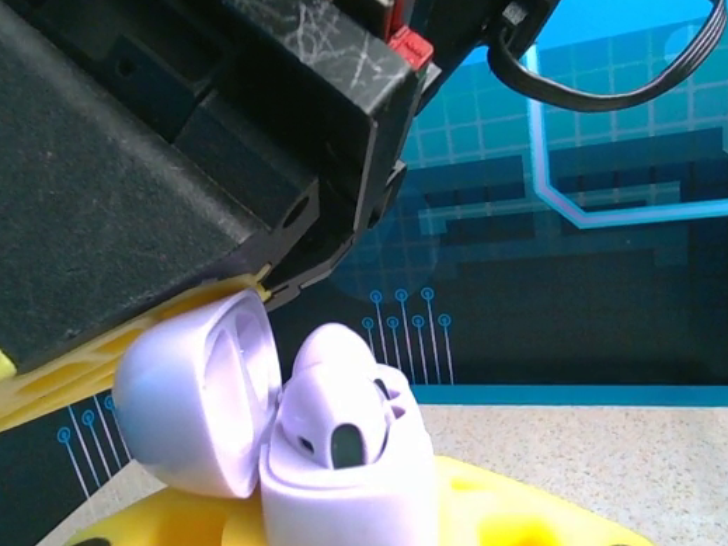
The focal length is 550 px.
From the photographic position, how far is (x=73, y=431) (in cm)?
61.7

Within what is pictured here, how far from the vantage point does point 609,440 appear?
57.6 cm

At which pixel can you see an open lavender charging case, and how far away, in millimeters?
[351,511], 54 millimeters

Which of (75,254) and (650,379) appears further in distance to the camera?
(650,379)

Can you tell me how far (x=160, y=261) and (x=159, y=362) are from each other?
0.54 inches

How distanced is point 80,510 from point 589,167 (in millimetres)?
700

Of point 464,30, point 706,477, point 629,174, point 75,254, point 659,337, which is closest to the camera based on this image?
point 75,254

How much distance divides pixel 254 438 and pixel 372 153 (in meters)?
0.04

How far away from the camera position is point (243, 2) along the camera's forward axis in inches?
2.48

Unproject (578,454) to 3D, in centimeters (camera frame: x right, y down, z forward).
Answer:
(22.1, 18.6, 56.1)

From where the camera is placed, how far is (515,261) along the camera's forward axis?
0.69 metres

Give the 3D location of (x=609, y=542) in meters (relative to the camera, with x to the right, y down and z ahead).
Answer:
(0.028, 0.031, 0.062)

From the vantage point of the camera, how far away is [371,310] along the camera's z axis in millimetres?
773

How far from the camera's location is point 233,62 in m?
0.07

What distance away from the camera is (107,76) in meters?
0.07

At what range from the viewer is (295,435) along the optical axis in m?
0.06

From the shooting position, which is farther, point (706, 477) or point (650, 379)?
point (650, 379)

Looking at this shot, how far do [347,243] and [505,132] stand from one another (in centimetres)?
58.1

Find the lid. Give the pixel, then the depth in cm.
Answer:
[190, 397], 5.9 cm
